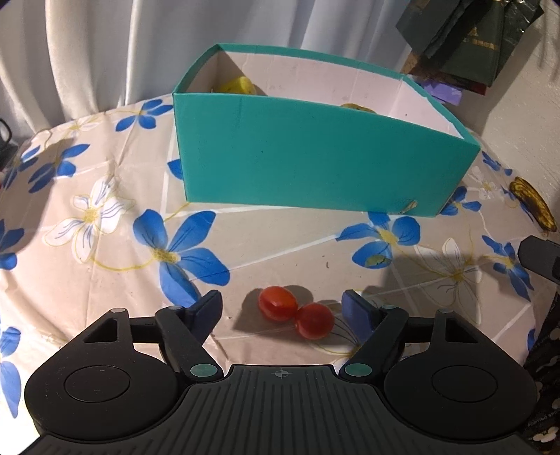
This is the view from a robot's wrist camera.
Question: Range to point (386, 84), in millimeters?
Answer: It's roughly 339 mm from the lens.

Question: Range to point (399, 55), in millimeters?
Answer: It's roughly 532 mm from the lens.

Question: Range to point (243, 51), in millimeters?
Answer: It's roughly 295 mm from the lens.

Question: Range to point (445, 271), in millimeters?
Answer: It's roughly 230 mm from the lens.

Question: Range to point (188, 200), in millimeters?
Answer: It's roughly 238 mm from the lens.

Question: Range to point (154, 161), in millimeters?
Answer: It's roughly 274 mm from the lens.

